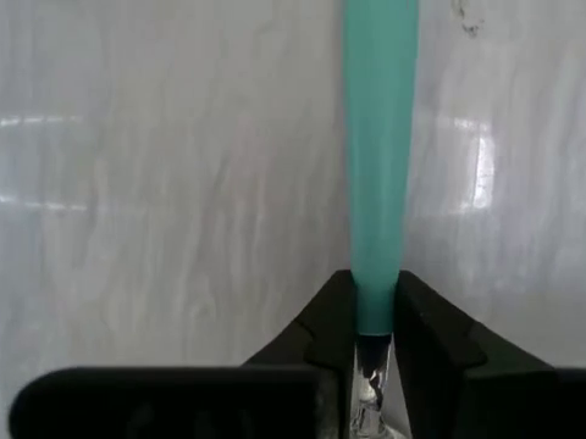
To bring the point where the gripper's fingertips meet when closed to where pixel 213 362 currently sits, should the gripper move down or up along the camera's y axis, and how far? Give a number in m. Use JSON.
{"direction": "down", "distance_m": 0.020}

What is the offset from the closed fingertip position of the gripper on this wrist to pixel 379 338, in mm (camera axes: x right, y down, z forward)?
(-1, 9, -14)

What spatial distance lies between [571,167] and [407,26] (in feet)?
0.179

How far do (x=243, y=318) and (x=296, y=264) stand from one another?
2.1 cm

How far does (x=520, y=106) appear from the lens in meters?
0.094

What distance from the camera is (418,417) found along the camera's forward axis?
7.8 centimetres

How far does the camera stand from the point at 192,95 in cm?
10.4

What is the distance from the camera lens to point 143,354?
11.2 centimetres

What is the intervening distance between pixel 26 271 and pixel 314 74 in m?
0.094

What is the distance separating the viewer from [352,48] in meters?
0.092

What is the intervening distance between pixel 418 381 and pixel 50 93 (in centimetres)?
11.3

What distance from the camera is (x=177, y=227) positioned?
10.8 cm

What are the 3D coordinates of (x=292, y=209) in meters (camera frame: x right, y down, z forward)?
(0.000, -0.003, 0.104)

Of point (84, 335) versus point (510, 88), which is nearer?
point (510, 88)

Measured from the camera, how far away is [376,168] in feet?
0.303

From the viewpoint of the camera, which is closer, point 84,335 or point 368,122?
point 368,122

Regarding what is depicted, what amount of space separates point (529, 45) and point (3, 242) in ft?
0.481

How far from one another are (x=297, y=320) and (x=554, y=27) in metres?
0.093

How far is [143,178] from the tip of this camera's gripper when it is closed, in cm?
6.8

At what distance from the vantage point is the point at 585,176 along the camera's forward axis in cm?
9.3

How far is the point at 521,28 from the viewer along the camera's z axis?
0.092 m

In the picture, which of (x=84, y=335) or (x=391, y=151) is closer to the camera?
(x=391, y=151)

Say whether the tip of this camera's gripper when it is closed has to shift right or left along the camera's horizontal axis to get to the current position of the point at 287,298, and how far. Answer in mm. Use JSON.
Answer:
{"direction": "left", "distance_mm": 23}

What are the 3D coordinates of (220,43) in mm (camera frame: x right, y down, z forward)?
(-18, -44, 102)

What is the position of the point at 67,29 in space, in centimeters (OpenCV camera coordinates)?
(-5.7, -4.8, 10.6)
